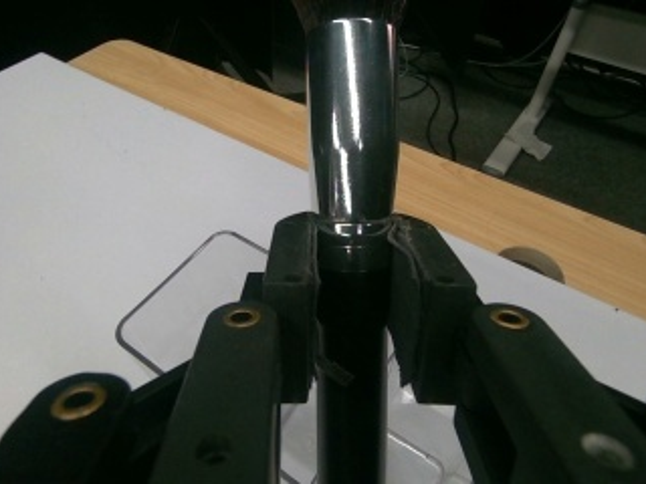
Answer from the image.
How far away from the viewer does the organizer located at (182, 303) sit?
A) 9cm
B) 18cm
B
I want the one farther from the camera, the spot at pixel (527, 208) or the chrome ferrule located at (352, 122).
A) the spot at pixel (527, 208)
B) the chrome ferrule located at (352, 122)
A
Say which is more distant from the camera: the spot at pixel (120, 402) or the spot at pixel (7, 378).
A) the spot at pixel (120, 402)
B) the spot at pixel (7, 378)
B
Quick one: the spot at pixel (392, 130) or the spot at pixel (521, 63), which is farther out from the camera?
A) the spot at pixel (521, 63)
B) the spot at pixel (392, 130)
A
